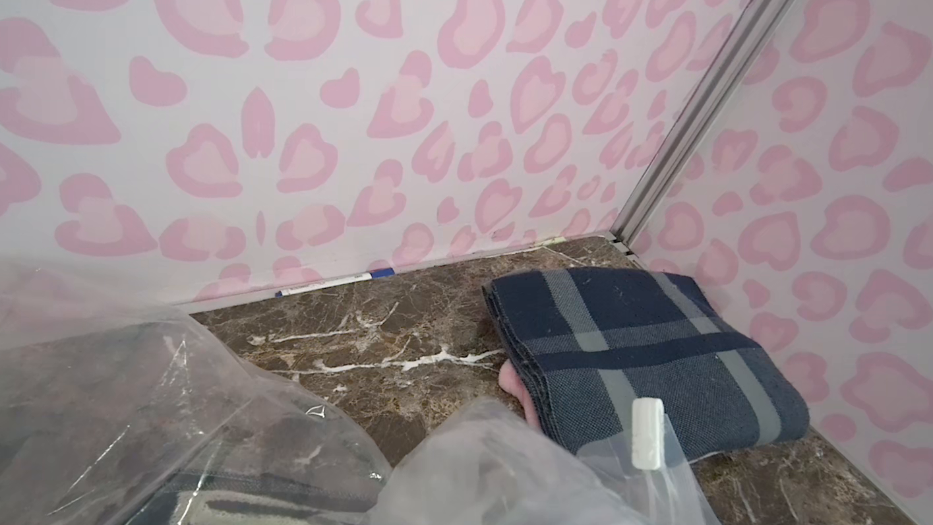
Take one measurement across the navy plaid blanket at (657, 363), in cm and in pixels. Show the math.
True size ≈ 28.0 cm
Edges: (508, 356), (776, 369)
Size in pixels = √((776 - 508)² + (369 - 356)²) = 268 px
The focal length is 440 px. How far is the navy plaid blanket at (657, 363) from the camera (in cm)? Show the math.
Depth = focal length × true size / size in pixels = 440 × 28.0 / 268 = 46.0 cm
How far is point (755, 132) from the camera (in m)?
0.589
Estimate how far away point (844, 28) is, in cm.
49.6
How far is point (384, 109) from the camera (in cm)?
41.9
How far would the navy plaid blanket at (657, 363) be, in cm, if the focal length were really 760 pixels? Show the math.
Depth = focal length × true size / size in pixels = 760 × 28.0 / 268 = 79.4 cm
